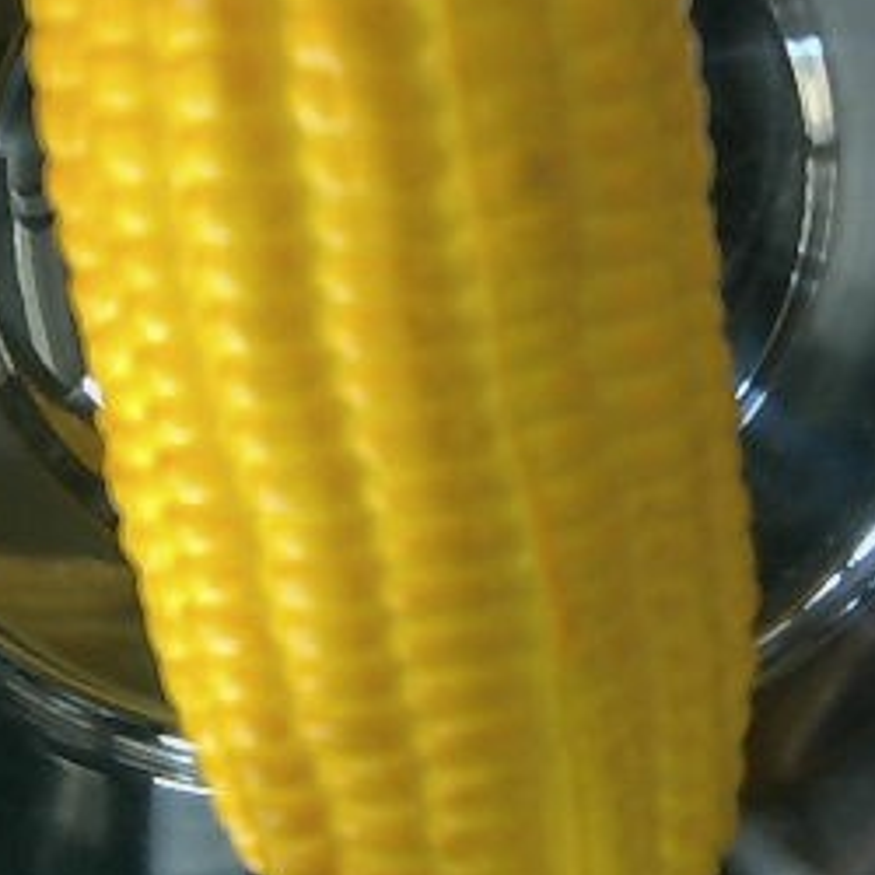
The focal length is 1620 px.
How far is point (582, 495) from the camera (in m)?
0.11
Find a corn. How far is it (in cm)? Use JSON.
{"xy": [369, 82], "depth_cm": 10.2}
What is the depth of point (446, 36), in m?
0.10
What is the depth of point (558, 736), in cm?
11.2
